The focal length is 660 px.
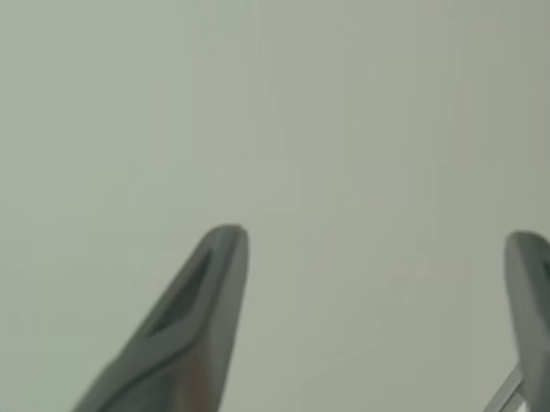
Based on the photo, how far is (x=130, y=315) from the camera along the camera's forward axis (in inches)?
33.37

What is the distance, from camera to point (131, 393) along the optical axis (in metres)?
0.079

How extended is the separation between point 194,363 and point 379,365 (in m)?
0.815

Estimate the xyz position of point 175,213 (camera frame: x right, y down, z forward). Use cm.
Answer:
(-11.2, 0.9, 77.8)

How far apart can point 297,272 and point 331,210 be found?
0.310 feet

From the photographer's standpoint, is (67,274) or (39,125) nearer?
(39,125)

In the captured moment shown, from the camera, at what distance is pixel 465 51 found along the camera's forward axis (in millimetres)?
657

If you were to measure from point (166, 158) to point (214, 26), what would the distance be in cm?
15.8

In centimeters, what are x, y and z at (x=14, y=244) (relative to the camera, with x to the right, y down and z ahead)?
(-30.1, 4.5, 81.6)

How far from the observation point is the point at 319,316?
2.727ft

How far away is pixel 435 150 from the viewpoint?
2.331 ft

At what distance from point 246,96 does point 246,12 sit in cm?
8.7

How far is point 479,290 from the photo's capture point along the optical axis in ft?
2.603

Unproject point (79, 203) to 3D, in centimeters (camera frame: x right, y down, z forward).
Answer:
(-21.8, -0.2, 78.3)

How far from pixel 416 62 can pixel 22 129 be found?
42.4 centimetres

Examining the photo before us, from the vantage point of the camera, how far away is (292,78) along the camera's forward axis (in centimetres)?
69.0

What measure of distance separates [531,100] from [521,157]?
0.066 metres

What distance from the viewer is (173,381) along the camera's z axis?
82 millimetres

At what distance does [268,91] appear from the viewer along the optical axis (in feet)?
2.290
